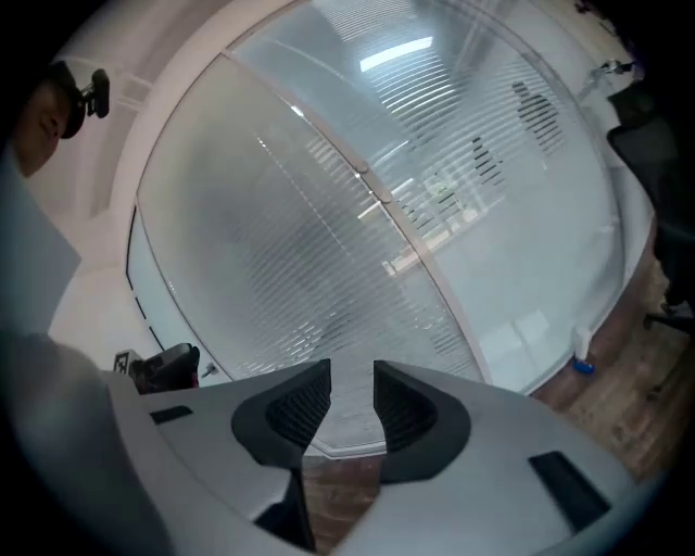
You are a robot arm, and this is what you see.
1. Distance of the point at 436,203 from the lens?
0.360m.
2. Could you tell me how far apart the point at 432,240 and the point at 436,203 really are?
0.094m.
3. What is the depth value of the point at 432,240?
0.390m.
4. Give me the range from the camera to the point at 408,159.
0.335m.
5. Give me the depth of the point at 484,176.
0.312m.
6. How far is the point at 363,292 from me, looking through this camera?
0.468m.
7. Find the depth of the point at 355,265.
0.447m.
